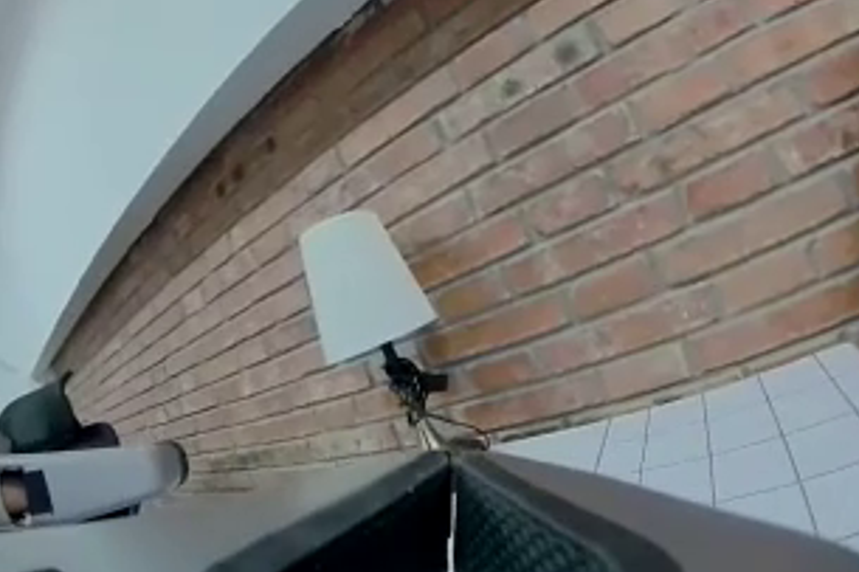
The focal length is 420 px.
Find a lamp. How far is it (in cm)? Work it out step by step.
Pixel: (367, 297)
Edge pixels: (323, 344), (436, 320)
Size in the image = sqrt((436 - 323)**2 + (344 - 320)**2) = 116 px
Physical size ~ 14.7 cm
Depth = focal length * physical size / size in the image = 420 * 14.7 / 116 = 53.2 cm
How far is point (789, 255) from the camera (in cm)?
41.3
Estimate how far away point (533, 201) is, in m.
0.555
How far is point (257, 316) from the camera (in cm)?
85.9
